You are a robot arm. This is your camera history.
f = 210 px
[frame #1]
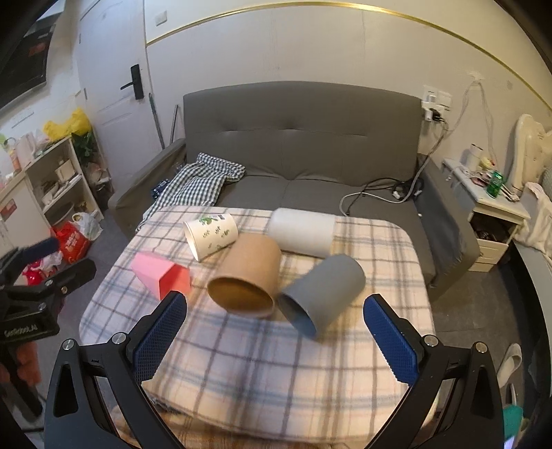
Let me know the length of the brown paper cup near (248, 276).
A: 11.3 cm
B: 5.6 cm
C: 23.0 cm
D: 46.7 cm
A: 11.3 cm
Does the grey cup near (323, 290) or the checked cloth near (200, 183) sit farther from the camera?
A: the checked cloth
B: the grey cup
A: the checked cloth
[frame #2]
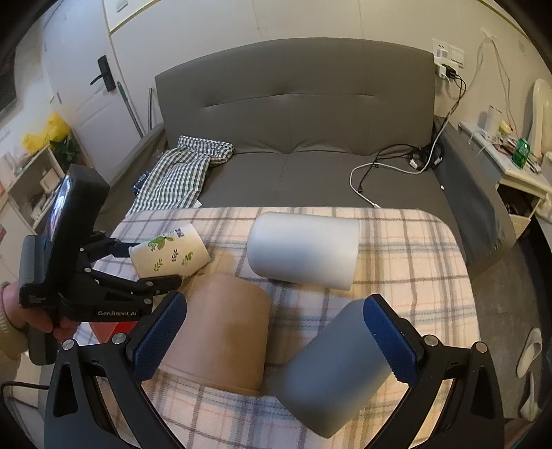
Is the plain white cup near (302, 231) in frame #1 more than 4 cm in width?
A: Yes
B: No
A: Yes
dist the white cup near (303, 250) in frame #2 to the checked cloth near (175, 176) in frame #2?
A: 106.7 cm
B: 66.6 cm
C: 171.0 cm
B: 66.6 cm
